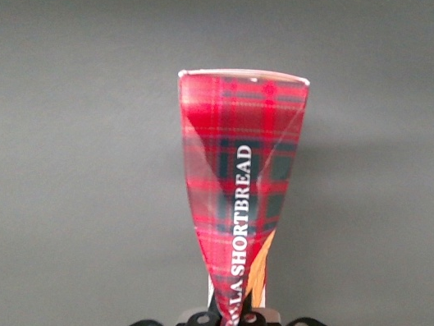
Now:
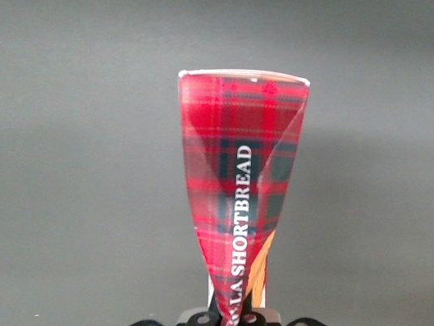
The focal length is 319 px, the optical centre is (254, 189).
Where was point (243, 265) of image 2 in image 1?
moved
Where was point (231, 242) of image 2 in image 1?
moved
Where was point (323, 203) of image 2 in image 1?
[421, 322]
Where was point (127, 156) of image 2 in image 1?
[121, 274]
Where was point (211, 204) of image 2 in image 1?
moved
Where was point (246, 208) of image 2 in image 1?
moved
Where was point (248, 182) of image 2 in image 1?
moved
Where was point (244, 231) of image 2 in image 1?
moved
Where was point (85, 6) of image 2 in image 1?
[48, 60]
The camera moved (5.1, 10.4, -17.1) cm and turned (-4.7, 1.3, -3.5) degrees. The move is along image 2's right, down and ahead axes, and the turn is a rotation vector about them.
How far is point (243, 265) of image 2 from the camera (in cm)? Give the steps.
In image 1: it moved, so can't triangulate
Estimated depth ≈ 10.8 cm
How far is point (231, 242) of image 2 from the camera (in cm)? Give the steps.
In image 1: it moved, so can't triangulate
Estimated depth ≈ 10.6 cm
